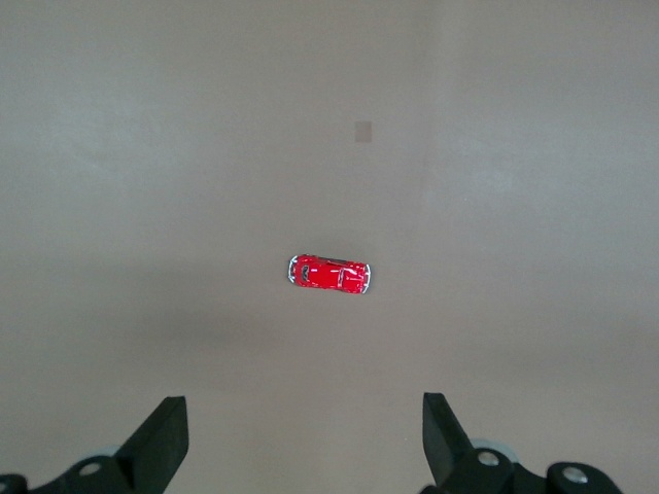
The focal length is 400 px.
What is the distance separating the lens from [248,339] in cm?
60.9

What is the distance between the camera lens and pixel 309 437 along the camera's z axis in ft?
2.061

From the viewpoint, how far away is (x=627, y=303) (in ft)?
1.969

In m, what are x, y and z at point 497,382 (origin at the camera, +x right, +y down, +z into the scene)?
(0.256, 0.203, 0.616)

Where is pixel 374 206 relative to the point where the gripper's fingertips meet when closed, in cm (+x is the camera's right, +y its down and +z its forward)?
(7.1, -12.8, 42.0)

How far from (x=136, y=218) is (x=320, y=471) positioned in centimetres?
48.7

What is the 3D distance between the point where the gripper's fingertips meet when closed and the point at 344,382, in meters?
0.475

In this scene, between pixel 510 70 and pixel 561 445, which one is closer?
pixel 510 70

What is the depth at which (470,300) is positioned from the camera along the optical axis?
0.600 m

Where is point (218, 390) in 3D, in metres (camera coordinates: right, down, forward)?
(-0.177, 0.217, 0.619)

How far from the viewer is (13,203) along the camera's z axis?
58.3 cm

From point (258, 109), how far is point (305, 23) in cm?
13.5

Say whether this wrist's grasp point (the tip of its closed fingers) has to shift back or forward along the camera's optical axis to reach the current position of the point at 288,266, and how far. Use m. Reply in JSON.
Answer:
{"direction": "forward", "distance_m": 0.430}

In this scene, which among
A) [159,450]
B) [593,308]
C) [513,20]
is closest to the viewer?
[159,450]

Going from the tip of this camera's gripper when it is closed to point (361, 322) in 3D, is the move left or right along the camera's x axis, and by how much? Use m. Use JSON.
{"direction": "right", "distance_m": 0.055}

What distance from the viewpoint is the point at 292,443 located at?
24.77 inches

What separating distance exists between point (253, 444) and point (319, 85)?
55.4 centimetres

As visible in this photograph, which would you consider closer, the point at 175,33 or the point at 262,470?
the point at 175,33

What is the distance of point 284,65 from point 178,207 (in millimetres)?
254

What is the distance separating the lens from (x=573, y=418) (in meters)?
0.623

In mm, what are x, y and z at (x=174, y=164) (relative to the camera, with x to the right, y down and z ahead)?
(-229, -127, 576)

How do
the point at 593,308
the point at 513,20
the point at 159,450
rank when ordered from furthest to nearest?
the point at 593,308, the point at 513,20, the point at 159,450

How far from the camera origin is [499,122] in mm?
568

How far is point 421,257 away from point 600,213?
0.272m

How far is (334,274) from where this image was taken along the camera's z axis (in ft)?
1.840

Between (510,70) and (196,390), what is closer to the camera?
(510,70)

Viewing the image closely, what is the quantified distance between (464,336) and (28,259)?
66.9cm
